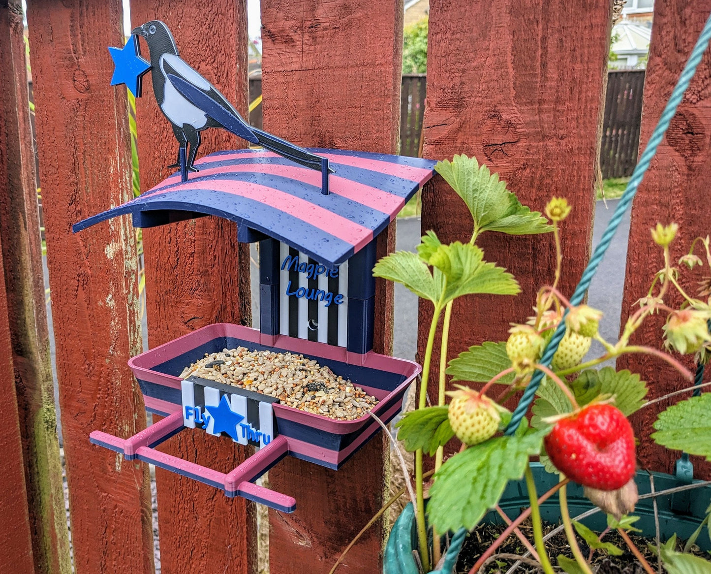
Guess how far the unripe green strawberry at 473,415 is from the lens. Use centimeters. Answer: 32.8 cm.
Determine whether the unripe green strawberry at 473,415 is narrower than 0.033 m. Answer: Yes.
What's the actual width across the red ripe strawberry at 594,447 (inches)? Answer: 1.2 in.
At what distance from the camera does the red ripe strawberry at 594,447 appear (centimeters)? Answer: 31.7 cm.
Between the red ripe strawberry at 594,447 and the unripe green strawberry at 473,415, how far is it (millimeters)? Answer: 44 mm.
